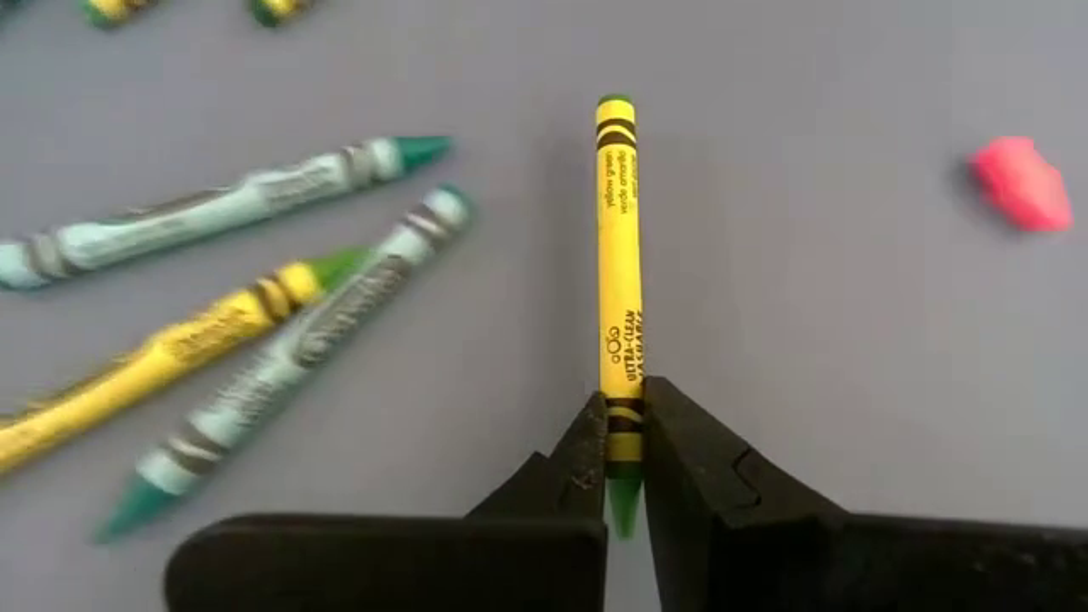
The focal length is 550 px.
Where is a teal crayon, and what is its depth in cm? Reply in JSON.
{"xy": [221, 424], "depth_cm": 10.1}
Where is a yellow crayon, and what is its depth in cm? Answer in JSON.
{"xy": [259, 306], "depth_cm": 10.7}
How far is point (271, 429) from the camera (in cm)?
10.6
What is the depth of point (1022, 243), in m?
0.14
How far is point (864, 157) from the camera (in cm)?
14.2
